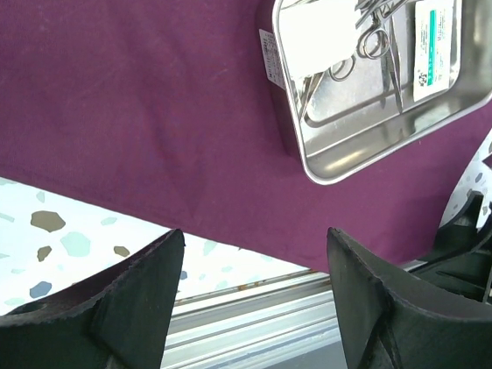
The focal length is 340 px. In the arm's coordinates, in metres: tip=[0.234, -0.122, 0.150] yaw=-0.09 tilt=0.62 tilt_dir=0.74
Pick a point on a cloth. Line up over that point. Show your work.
Cloth: pixel (131, 106)
Where the gripper would land: (184, 145)
Offset right in the picture ≈ -0.034 m
Offset up in the picture ≈ 0.032 m
Picture right, in the arm's axes = (cos(yaw), sin(yaw)) = (cos(-0.09), sin(-0.09)) = (0.996, -0.090)
Picture up, in the arm's axes = (-sin(yaw), cos(yaw)) = (0.090, 0.996)
Move = offset right · picture right + offset up · picture up = -0.034 · (0.996, -0.090) + 0.032 · (0.090, 0.996) = (-0.031, 0.035) m
New position = tip + move = (0.234, -0.122) + (-0.031, 0.035) = (0.203, -0.087) m
Length of the move = √((-0.031)² + 0.035²) = 0.047 m
Lined up already (within 0.02 m)? 0.047 ≥ 0.02, so no
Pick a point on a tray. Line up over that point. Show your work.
Tray: pixel (353, 126)
Where the gripper would land: (184, 145)
Offset right in the picture ≈ 0.162 m
Offset up in the picture ≈ -0.003 m
Picture right, in the arm's axes = (cos(yaw), sin(yaw)) = (cos(-0.09), sin(-0.09)) = (0.996, -0.090)
Picture up, in the arm's axes = (-sin(yaw), cos(yaw)) = (0.090, 0.996)
Move = offset right · picture right + offset up · picture up = 0.162 · (0.996, -0.090) + (-0.003) · (0.090, 0.996) = (0.161, -0.018) m
New position = tip + move = (0.234, -0.122) + (0.161, -0.018) = (0.395, -0.140) m
Length of the move = √(0.161² + (-0.018)²) = 0.162 m
Lined up already (within 0.02 m)? 0.162 ≥ 0.02, so no
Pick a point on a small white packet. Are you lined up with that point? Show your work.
Small white packet: pixel (432, 12)
Where the gripper would land: (184, 145)
Offset right in the picture ≈ 0.241 m
Offset up in the picture ≈ 0.100 m
Picture right, in the arm's axes = (cos(yaw), sin(yaw)) = (cos(-0.09), sin(-0.09)) = (0.996, -0.090)
Picture up, in the arm's axes = (-sin(yaw), cos(yaw)) = (0.090, 0.996)
Move = offset right · picture right + offset up · picture up = 0.241 · (0.996, -0.090) + 0.100 · (0.090, 0.996) = (0.249, 0.078) m
New position = tip + move = (0.234, -0.122) + (0.249, 0.078) = (0.483, -0.044) m
Length of the move = √(0.249² + 0.078²) = 0.261 m
Lined up (within 0.02 m)? 0.261 ≥ 0.02, so no
